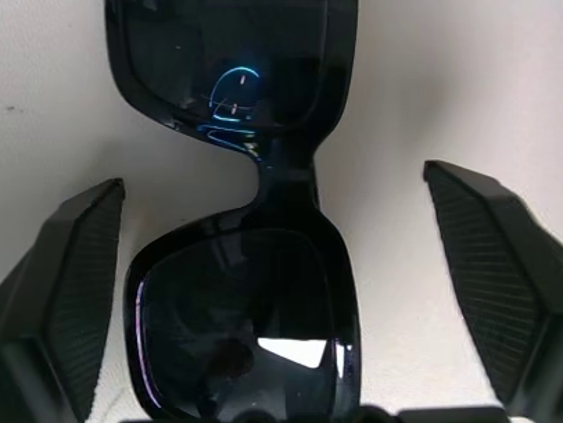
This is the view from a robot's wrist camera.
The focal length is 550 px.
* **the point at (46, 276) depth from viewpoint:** 9 cm
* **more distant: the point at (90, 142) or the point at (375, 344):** The point at (375, 344)
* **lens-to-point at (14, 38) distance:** 11 cm
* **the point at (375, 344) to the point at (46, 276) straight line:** 10 cm
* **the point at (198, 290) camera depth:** 13 cm
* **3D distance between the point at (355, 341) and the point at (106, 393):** 6 cm
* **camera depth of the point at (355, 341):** 13 cm
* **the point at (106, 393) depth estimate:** 14 cm
